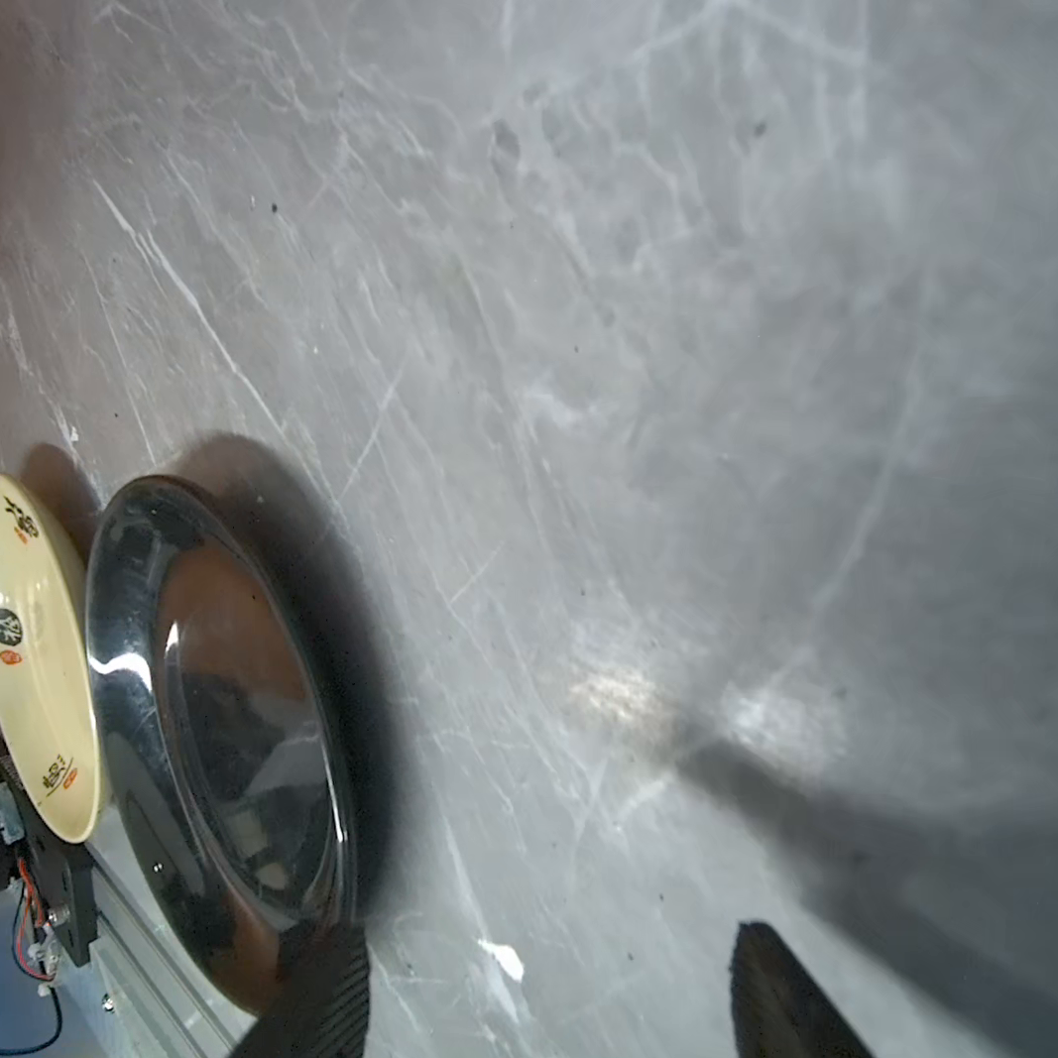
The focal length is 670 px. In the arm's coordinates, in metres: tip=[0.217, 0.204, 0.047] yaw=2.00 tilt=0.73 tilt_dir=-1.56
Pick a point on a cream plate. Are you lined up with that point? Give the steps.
Cream plate: at (24, 563)
Where the gripper would land, going straight down: (660, 844)
Gap right in the picture ≈ -0.338 m
Gap up in the picture ≈ 0.013 m
Picture right, in the arm's axes = (cos(yaw), sin(yaw)) = (cos(2.00), sin(2.00)) = (-0.416, 0.909)
Picture up, in the arm's axes = (-sin(yaw), cos(yaw)) = (-0.909, -0.416)
Move = gap right × picture right + gap up × picture up = -0.338 × (-0.416, 0.909) + 0.013 × (-0.909, -0.416) = (0.129, -0.313) m
Goal = tip + move = (0.217, 0.204) + (0.129, -0.313) = (0.346, -0.109) m
Distance to move = √(0.129² + (-0.313)²) = 0.339 m
Lined up (within 0.02 m)? 0.339 ≥ 0.02, so no
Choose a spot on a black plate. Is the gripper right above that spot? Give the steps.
Black plate: at (208, 704)
Where the gripper would land, going straight down: (660, 844)
Gap right in the picture ≈ -0.161 m
Gap up in the picture ≈ -0.011 m (measured in the arm's xy plane; from this camera angle, the point appears above the landing spot)
Picture right, in the arm's axes = (cos(yaw), sin(yaw)) = (cos(2.00), sin(2.00)) = (-0.416, 0.909)
Picture up, in the arm's axes = (-sin(yaw), cos(yaw)) = (-0.909, -0.416)
Move = gap right × picture right + gap up × picture up = -0.161 × (-0.416, 0.909) + (-0.011) × (-0.909, -0.416) = (0.077, -0.142) m
Goal = tip + move = (0.217, 0.204) + (0.077, -0.142) = (0.294, 0.062) m
Distance to move = √(0.077² + (-0.142)²) = 0.162 m
Lined up (within 0.02 m)? 0.162 ≥ 0.02, so no
